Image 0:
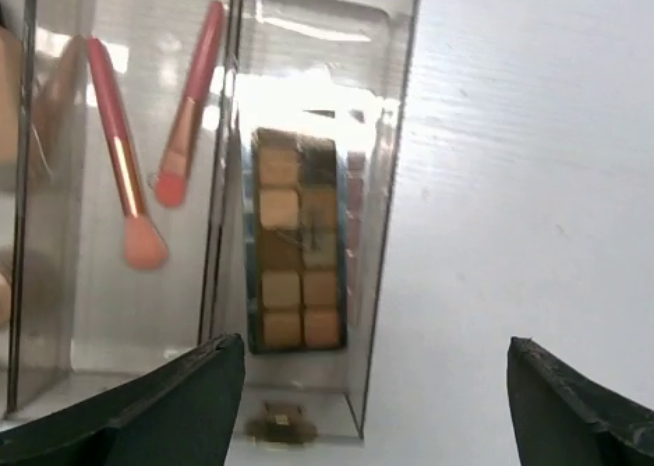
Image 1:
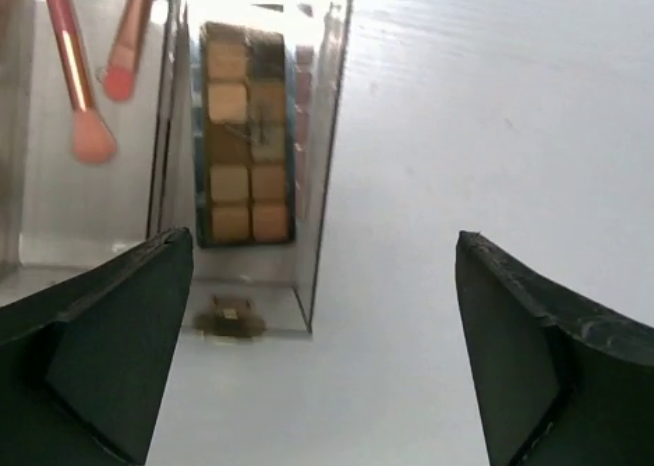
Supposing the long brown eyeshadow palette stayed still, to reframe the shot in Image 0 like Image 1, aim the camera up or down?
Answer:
Down.
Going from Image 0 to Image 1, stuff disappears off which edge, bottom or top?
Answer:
Top.
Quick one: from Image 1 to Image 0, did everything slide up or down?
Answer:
Down.
